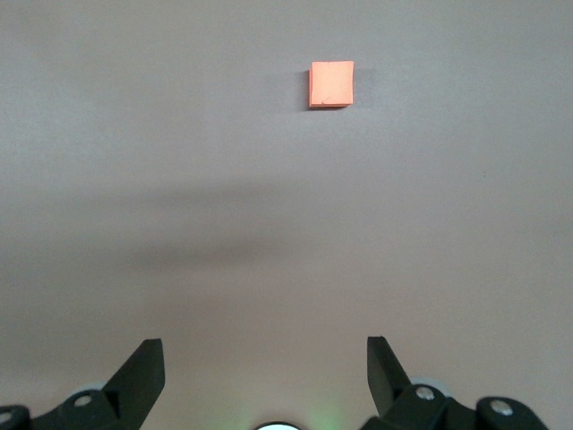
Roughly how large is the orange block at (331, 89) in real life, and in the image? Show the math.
True size ≈ 6.6 cm
Endpoints: (331, 61), (331, 107)
Size in the image = 107 - 61 = 46 px
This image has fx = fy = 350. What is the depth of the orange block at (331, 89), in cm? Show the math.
Distance = focal length × true size / size in the image = 350 × 6.6 / 46 = 50.2 cm
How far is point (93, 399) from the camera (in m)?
0.103
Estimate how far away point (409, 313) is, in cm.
64.1
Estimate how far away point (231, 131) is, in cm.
57.5
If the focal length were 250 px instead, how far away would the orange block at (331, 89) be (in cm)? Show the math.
Distance = focal length × true size / size in the image = 250 × 6.6 / 46 = 35.9 cm
